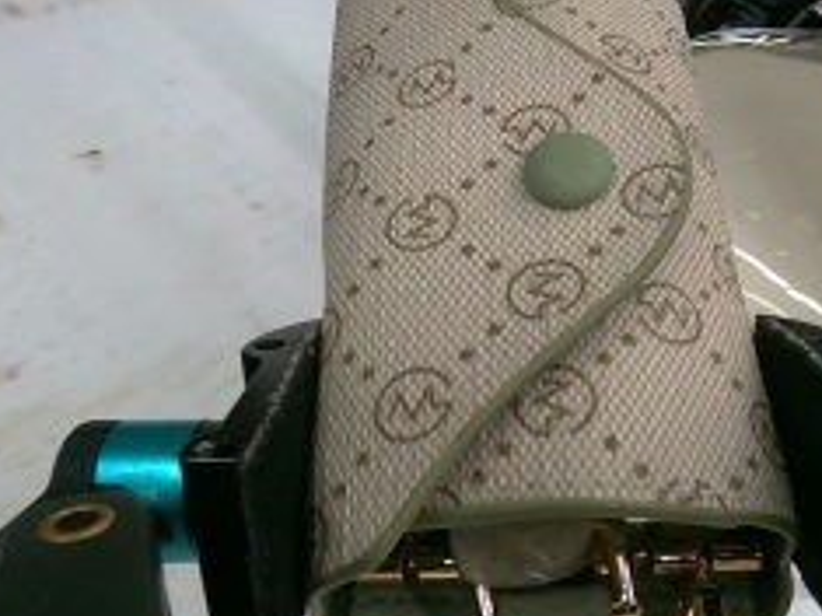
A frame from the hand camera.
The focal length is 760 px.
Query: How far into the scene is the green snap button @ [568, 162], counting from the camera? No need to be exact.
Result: 10cm
